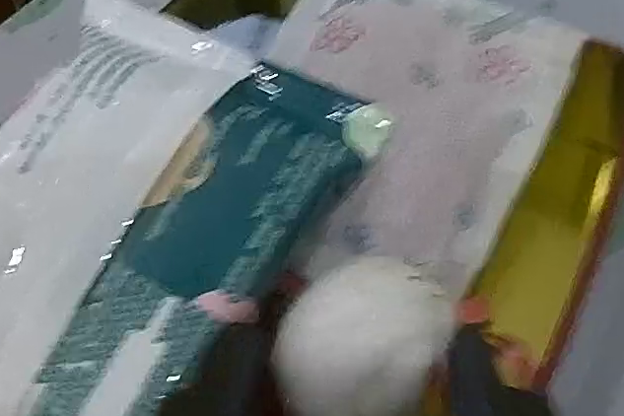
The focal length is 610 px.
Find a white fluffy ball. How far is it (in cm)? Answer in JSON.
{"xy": [358, 349], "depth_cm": 10.3}
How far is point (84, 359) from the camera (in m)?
0.110
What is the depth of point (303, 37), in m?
0.166
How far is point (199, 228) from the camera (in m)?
0.125
